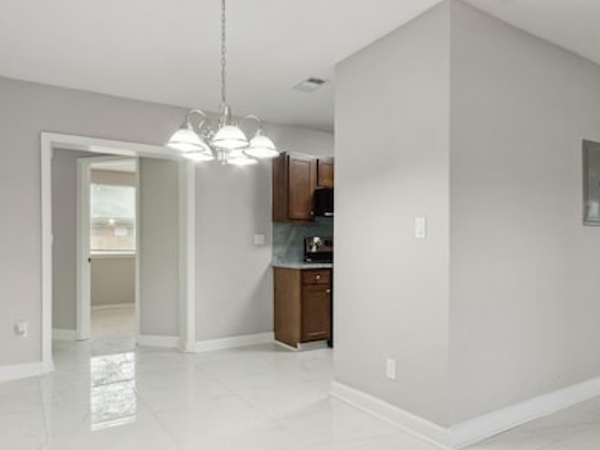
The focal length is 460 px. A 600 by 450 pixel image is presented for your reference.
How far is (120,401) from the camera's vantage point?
3565 millimetres

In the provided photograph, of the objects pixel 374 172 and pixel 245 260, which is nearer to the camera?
pixel 374 172

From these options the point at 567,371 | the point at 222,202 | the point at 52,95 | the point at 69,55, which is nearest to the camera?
the point at 567,371

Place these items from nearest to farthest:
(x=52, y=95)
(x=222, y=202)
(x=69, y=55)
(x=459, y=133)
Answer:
(x=459, y=133)
(x=69, y=55)
(x=52, y=95)
(x=222, y=202)

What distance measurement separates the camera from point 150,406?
3433mm

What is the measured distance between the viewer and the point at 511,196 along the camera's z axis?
2858 millimetres

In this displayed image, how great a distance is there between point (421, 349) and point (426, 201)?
0.91m

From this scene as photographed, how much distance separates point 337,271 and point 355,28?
1762mm

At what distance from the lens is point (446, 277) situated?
2.57m

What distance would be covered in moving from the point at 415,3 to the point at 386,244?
1.50 meters

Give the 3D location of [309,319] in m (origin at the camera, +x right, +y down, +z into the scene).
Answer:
(0.13, 1.05, 5.04)

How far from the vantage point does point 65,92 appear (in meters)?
4.54

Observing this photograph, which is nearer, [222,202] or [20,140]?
[20,140]

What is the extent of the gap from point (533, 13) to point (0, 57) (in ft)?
13.0

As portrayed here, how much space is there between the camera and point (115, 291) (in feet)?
28.4

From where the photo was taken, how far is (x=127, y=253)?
8.84m

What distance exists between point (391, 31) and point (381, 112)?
0.54 metres

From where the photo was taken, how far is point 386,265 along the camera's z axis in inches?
120

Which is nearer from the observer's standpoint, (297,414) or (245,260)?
(297,414)

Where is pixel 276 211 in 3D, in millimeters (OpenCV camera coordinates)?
(-265, -149, 5567)

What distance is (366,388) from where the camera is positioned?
3.19 metres

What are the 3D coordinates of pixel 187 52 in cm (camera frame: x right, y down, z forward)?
(-85, -132, 363)

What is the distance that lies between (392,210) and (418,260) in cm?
41
